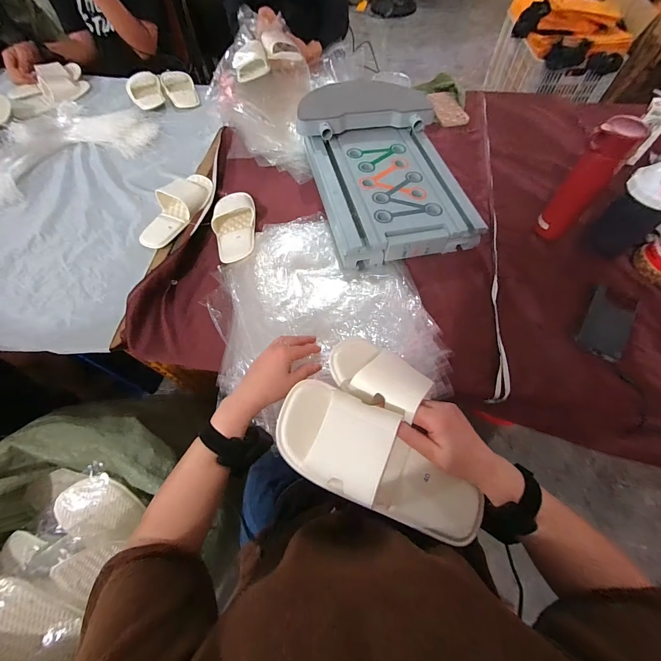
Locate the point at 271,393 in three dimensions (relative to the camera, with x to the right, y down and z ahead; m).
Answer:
(-0.082, 0.087, 0.422)

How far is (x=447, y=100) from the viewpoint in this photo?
996 mm

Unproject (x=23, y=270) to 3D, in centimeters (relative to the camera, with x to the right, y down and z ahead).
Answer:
(-70.3, -13.6, 69.5)

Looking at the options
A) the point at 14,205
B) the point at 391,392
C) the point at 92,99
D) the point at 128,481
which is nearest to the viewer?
the point at 391,392

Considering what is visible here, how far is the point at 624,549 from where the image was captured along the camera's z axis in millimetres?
1097

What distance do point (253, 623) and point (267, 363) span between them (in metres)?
0.267

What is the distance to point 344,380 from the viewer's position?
16.75 inches

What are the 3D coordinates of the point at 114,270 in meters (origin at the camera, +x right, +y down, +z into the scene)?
(-0.494, -0.137, 0.694)

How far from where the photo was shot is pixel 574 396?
1.887 ft

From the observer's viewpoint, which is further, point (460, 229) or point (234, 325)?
point (460, 229)

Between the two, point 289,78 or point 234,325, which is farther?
point 289,78

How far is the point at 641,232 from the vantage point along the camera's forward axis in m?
0.631

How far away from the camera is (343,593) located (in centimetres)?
26.6

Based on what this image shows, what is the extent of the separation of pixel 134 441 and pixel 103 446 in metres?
0.050

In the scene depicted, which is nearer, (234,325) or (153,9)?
(234,325)

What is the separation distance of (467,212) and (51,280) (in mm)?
929

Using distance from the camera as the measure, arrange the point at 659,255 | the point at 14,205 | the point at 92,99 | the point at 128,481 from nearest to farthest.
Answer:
the point at 128,481, the point at 659,255, the point at 14,205, the point at 92,99

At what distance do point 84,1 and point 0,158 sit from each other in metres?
0.892

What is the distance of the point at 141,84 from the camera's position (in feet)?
3.390

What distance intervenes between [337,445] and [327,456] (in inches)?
0.70

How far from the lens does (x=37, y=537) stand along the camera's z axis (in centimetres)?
55.5

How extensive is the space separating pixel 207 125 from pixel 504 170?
2.870ft

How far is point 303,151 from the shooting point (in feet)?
2.764
